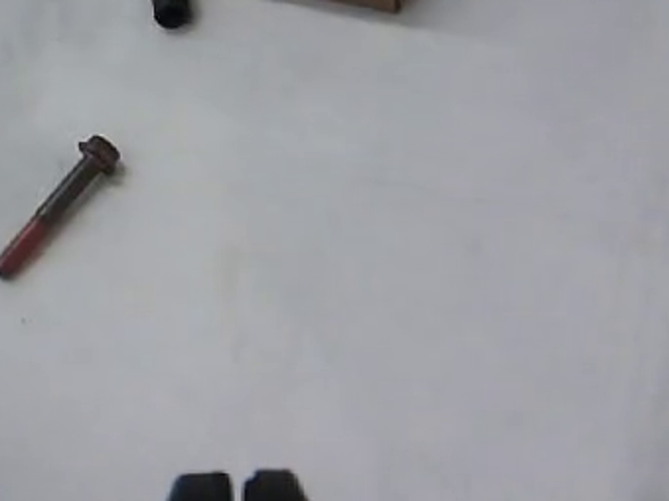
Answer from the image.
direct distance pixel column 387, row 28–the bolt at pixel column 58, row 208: 17.0 cm
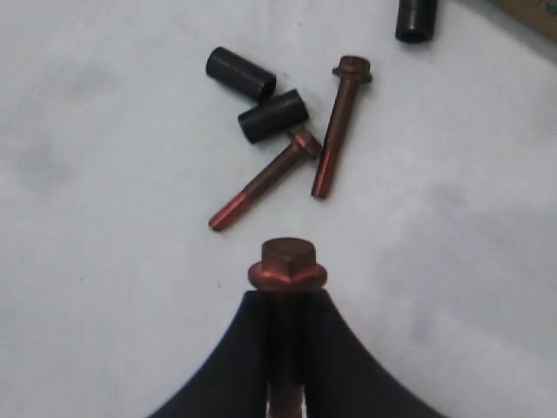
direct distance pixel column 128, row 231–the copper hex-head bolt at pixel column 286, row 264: 16.6 cm
